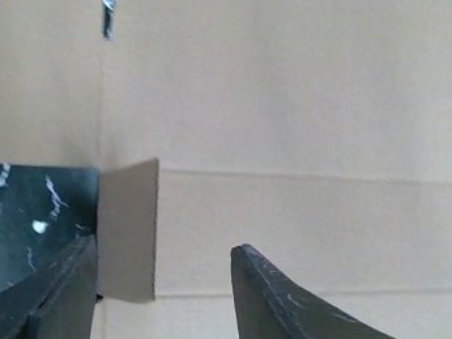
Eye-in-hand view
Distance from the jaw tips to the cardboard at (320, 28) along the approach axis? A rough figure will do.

roughly 6 inches

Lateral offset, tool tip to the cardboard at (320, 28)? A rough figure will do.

right 3 inches

